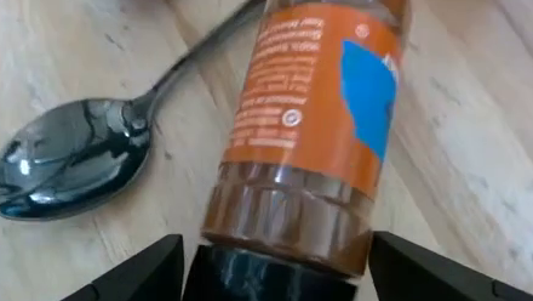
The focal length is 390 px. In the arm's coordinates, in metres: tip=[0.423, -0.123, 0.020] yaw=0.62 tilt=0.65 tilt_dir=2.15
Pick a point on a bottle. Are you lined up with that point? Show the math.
Bottle: at (307, 147)
Where the gripper would land, going straight down: (273, 245)
Error right in the image ≈ 0.006 m
Error up in the image ≈ 0.019 m
Image right, in the arm's axes = (cos(yaw), sin(yaw)) = (cos(0.62), sin(0.62)) = (0.814, 0.581)
Image up, in the arm's axes = (-sin(yaw), cos(yaw)) = (-0.581, 0.814)
Move = error right · image right + error up · image up = 0.006 · (0.814, 0.581) + 0.019 · (-0.581, 0.814) = (-0.006, 0.019) m
Goal = tip + move = (0.423, -0.123) + (-0.006, 0.019) = (0.417, -0.104) m
Length of the move = √((-0.006)² + 0.019²) = 0.01992 m
Lined up (within 0.02 m)? 0.01992 < 0.02, so yes
